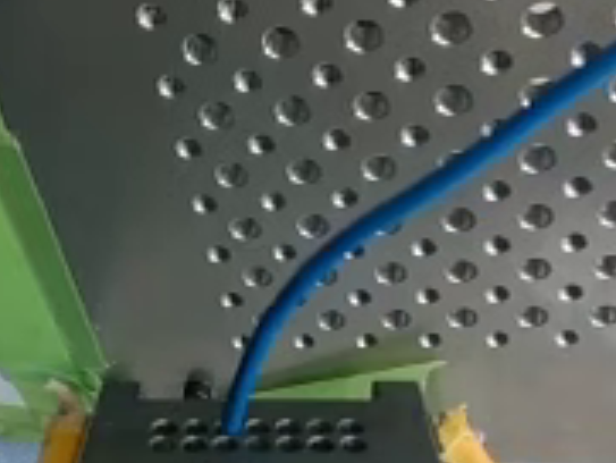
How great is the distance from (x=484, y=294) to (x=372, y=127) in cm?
7.0

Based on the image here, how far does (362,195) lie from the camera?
0.941 ft

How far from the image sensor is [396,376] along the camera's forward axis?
34.2cm

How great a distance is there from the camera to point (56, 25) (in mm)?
258

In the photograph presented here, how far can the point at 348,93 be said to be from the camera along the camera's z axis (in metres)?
0.263

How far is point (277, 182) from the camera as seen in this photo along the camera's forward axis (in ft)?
0.939

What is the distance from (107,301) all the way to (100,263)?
0.059 feet

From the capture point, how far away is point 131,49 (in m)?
0.261

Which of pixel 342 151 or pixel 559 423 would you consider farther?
pixel 559 423

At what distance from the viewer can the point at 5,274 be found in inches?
12.80

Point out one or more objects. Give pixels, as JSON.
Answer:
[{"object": "black perforated block", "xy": [263, 461]}]

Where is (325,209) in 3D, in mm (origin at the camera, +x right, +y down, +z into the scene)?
(5, -6, 291)

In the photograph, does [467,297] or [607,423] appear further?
[607,423]

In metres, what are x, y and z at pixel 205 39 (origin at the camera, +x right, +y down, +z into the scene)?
(-0.025, -0.048, 0.257)

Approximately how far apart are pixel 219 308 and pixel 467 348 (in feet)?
0.263

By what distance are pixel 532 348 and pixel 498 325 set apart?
15mm

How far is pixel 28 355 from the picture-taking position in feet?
1.164

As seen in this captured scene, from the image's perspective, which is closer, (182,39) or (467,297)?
(182,39)
